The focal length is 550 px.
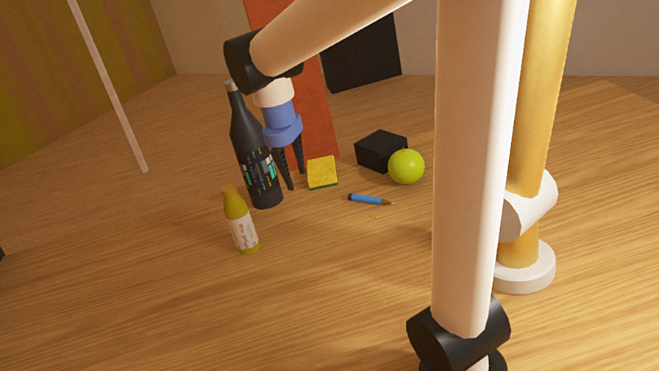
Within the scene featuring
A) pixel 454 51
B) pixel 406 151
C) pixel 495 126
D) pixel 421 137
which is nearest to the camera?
pixel 454 51

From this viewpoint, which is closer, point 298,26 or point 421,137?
point 298,26

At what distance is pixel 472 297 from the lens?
2.001 feet

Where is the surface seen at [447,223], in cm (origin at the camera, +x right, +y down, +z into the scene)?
(11.8, 3.8, 54.9)

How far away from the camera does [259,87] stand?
860mm

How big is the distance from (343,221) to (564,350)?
515 millimetres

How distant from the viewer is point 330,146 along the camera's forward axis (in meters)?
2.646

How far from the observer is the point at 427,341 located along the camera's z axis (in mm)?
678

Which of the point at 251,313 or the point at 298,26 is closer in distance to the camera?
the point at 298,26

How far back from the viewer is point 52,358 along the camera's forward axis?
3.225 ft

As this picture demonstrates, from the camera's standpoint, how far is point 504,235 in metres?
0.833

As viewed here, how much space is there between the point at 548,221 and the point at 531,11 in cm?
49.4

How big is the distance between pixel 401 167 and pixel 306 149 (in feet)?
4.812

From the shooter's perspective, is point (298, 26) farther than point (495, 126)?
Yes

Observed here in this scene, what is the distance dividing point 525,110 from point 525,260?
271 millimetres

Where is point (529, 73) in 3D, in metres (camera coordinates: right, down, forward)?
(0.249, -0.139, 0.685)

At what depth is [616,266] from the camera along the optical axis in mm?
887

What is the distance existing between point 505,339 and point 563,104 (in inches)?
35.42

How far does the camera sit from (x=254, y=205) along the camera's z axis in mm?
1278

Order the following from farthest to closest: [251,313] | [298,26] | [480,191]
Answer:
[251,313] → [298,26] → [480,191]

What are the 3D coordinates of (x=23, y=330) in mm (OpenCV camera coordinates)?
(-595, 283, 1068)

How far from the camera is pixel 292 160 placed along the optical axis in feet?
8.645

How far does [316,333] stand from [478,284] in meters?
0.377
